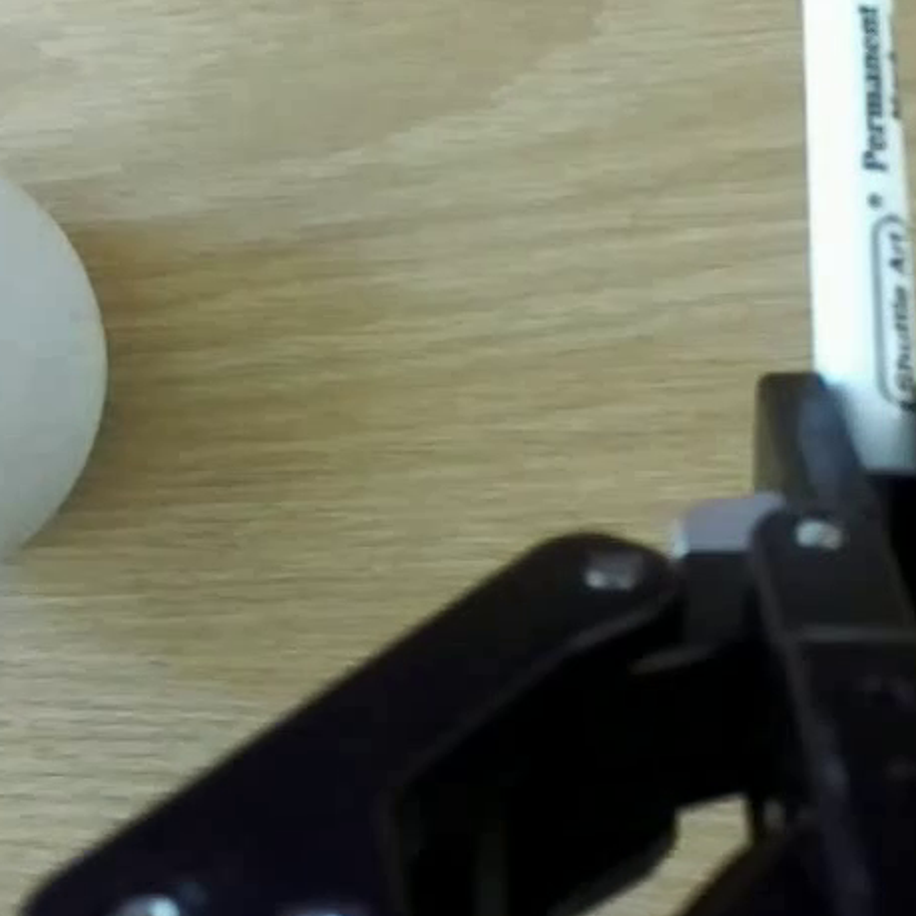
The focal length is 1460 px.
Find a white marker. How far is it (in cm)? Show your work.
Location: (859, 110)
Opposite edges: (808, 157), (905, 151)
Size in the image = √((905 − 808)² + (157 − 151)²) = 97 px
Physical size ≈ 1.2 cm
Distance = focal length × physical size / size in the image = 1460 × 1.2 / 97 = 18.1 cm
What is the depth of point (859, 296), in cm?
16.7
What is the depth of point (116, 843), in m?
0.090
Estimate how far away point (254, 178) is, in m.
0.253
